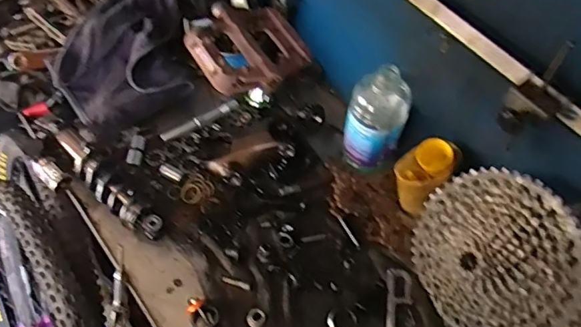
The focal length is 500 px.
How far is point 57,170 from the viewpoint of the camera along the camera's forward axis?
670 mm

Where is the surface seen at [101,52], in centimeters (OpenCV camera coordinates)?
(-29.0, -17.0, 76.9)

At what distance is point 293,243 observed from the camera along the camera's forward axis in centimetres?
66.0

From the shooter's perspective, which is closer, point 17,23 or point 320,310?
point 320,310

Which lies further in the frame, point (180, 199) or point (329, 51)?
point (329, 51)

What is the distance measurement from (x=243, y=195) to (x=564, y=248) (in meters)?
0.386

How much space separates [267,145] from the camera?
694 mm

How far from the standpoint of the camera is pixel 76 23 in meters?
0.762

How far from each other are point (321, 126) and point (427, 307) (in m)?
0.307

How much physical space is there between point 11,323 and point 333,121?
1030 mm

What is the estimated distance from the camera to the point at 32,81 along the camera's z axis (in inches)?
30.42

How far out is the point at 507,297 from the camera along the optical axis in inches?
21.40

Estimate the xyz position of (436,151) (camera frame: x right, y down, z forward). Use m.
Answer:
(0.180, -0.014, 0.642)

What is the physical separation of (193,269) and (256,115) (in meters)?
0.261

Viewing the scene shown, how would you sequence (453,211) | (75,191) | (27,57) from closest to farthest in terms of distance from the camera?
(453,211)
(75,191)
(27,57)

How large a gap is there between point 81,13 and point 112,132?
0.199 meters

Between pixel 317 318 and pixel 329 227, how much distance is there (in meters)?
0.129

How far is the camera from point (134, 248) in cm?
67.2

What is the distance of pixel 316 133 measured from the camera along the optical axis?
0.773m

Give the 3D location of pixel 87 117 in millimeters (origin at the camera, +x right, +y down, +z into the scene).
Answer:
(-300, -68, 734)

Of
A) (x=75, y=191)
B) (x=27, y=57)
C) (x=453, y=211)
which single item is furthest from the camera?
(x=27, y=57)

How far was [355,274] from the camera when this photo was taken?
632 millimetres

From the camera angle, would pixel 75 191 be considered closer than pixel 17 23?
Yes
